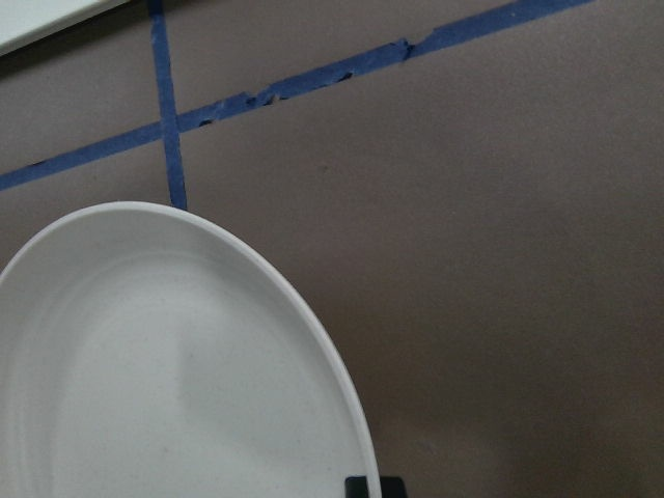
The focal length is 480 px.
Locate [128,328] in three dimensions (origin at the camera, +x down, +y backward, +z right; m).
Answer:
(0.036, -0.212, -0.091)

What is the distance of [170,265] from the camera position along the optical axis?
0.20 metres

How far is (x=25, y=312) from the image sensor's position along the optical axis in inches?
8.49

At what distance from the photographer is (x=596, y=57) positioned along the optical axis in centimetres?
18.1

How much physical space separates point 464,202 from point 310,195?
0.07 metres

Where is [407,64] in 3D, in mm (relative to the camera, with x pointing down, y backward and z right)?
(-79, -207, 32)

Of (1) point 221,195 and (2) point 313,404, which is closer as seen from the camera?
(2) point 313,404

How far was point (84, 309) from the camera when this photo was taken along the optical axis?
215mm

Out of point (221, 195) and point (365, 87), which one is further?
point (221, 195)

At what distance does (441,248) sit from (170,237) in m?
0.11

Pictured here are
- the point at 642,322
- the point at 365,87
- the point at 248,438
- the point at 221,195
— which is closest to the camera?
the point at 642,322

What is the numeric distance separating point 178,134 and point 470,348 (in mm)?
175

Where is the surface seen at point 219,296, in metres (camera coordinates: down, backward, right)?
(0.020, -0.197, -0.047)

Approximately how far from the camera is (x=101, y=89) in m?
0.27

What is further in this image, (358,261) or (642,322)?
(358,261)

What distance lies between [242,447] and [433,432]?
0.08m

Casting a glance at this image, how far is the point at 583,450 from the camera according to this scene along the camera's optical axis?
174mm

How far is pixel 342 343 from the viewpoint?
0.21 m

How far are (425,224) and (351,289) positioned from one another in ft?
0.14

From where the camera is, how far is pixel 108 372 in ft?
0.71

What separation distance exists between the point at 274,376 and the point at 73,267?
0.10 metres

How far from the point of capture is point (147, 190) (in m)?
0.25

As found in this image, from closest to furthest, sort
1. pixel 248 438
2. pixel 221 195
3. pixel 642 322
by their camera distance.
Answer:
1. pixel 642 322
2. pixel 248 438
3. pixel 221 195
